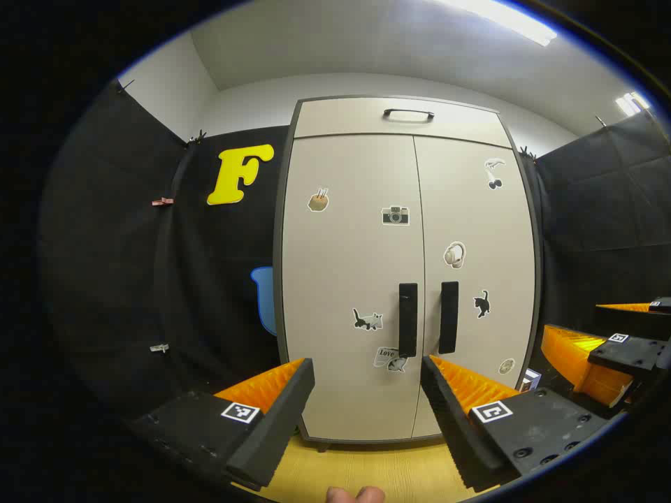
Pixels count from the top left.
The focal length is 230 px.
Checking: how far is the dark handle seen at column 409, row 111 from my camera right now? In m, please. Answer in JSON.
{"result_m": 0.411}

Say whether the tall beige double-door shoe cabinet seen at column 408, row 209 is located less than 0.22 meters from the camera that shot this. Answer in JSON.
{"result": false}

